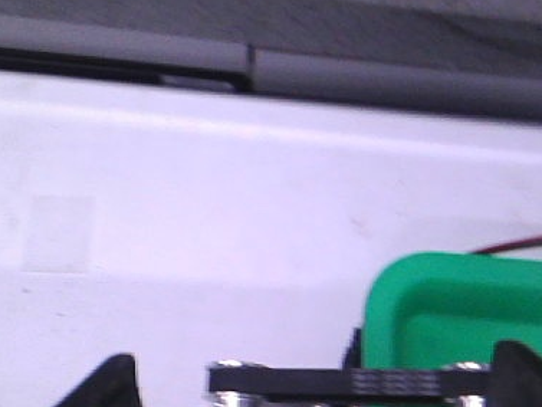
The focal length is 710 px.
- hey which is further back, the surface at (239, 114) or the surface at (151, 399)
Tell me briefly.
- It would be the surface at (239, 114).
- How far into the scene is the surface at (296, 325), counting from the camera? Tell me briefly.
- 335 millimetres from the camera.
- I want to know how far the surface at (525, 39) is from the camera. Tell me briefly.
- Approximately 321 millimetres.
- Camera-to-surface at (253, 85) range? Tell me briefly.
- That's 394 millimetres.
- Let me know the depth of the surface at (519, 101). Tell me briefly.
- It's roughly 389 millimetres from the lens.
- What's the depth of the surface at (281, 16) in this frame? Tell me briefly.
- Roughly 318 millimetres.
